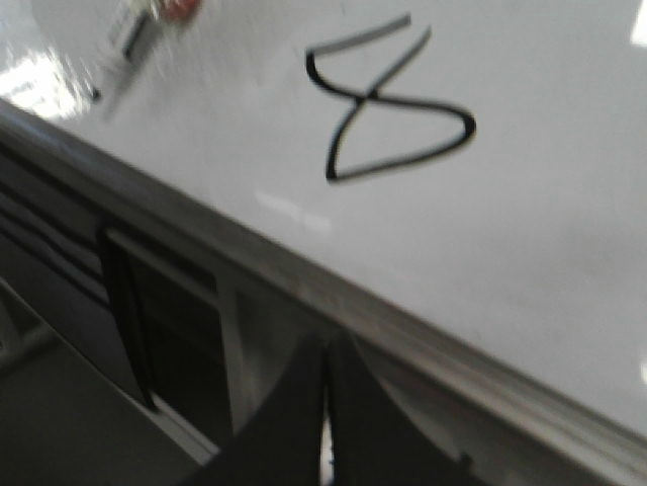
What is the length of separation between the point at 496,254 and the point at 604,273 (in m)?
0.033

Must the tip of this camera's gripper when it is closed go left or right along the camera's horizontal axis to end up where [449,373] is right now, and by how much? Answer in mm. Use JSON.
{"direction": "right", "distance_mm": 42}

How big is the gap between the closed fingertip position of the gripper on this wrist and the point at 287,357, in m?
0.232

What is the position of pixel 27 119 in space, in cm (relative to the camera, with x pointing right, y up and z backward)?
(-19.9, 7.5, -33.1)

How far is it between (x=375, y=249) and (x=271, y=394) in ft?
0.392

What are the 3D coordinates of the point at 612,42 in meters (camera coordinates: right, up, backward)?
(0.098, 0.065, -0.172)

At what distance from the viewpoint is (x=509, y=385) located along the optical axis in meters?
0.167

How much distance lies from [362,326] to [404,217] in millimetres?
46

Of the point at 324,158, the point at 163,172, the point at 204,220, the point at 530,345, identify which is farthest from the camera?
the point at 163,172

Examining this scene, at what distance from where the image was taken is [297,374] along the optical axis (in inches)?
3.59

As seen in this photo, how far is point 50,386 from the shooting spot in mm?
1121

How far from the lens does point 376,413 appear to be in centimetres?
7.7

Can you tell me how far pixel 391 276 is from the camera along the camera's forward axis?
19.4 centimetres

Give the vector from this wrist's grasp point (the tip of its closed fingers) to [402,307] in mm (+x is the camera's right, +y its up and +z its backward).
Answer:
(28, 3, -73)

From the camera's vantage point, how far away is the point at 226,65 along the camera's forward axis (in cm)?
25.9

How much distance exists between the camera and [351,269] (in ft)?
0.666

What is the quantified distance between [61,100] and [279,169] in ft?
0.601

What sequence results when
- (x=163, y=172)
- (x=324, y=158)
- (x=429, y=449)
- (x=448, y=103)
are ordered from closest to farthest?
(x=429, y=449) < (x=448, y=103) < (x=324, y=158) < (x=163, y=172)

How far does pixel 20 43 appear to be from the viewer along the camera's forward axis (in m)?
0.360

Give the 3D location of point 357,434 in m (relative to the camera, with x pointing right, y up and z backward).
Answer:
(0.004, -0.029, -0.072)

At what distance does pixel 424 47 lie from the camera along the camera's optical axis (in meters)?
0.206

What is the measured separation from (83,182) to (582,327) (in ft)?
0.885

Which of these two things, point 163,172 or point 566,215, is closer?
point 566,215

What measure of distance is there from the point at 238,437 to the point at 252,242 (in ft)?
0.522

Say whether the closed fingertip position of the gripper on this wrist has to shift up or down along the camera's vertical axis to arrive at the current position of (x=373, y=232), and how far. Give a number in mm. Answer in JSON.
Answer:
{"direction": "up", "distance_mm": 32}

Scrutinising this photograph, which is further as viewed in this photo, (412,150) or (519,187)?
(412,150)
